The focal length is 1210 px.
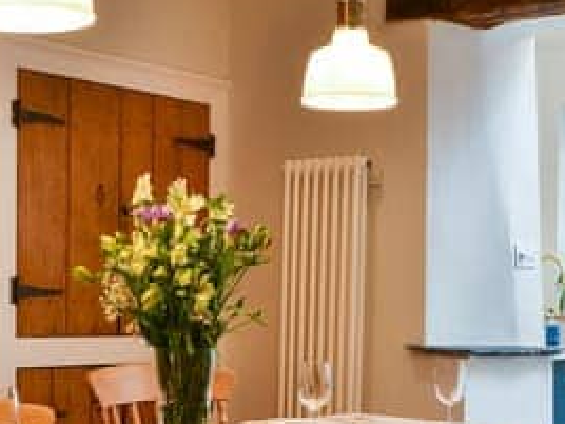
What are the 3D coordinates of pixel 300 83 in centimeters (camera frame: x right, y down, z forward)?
(7, -49, 476)

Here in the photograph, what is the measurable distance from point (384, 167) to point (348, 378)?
0.80 meters

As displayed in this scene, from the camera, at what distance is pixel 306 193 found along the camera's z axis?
4683 mm

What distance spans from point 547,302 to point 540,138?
32.8 inches

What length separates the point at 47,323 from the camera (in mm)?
4241

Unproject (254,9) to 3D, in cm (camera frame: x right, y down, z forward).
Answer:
(-11, -80, 491)

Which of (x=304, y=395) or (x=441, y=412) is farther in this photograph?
(x=441, y=412)

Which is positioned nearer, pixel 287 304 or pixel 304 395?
pixel 304 395

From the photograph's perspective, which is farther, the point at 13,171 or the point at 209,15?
the point at 209,15

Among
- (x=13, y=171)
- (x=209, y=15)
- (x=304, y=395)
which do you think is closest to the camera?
(x=304, y=395)

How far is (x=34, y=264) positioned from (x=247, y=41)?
133cm

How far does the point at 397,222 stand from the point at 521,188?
2.30 ft

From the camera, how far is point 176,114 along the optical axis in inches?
187

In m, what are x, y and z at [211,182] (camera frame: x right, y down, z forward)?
(-0.28, -0.12, 4.92)

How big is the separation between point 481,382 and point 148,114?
160cm

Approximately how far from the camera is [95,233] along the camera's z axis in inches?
175

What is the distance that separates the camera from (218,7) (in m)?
4.94

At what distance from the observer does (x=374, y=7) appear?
457cm

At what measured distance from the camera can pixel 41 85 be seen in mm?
4246

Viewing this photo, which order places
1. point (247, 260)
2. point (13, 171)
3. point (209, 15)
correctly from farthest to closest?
point (209, 15)
point (13, 171)
point (247, 260)

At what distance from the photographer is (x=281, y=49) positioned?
482 centimetres

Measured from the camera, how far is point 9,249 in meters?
4.12

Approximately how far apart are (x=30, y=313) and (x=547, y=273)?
2978mm
